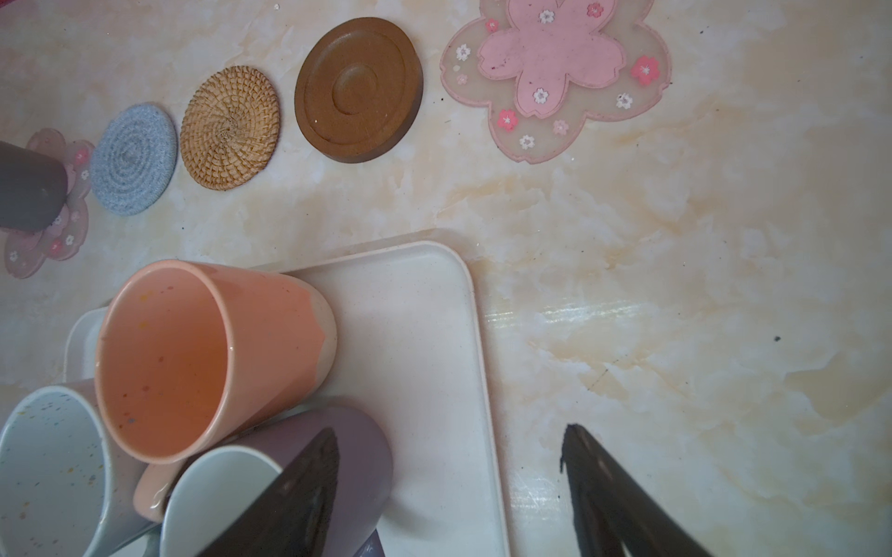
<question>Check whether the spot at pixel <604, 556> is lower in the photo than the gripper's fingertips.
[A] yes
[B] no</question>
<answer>A</answer>
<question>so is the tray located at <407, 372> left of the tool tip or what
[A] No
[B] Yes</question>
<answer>B</answer>
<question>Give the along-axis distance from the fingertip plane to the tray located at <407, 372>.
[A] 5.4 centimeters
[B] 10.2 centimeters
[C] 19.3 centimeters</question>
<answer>B</answer>
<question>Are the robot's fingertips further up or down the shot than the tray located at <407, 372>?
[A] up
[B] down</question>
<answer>B</answer>
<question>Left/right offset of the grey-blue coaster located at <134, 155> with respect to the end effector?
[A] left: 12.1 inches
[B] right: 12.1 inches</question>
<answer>A</answer>
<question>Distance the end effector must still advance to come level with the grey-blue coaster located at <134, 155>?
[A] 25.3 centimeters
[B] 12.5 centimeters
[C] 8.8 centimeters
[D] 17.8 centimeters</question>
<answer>A</answer>
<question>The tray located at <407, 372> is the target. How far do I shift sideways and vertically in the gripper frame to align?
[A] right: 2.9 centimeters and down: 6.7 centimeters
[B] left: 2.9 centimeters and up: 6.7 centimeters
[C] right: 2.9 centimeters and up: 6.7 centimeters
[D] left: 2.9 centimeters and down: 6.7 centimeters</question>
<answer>D</answer>
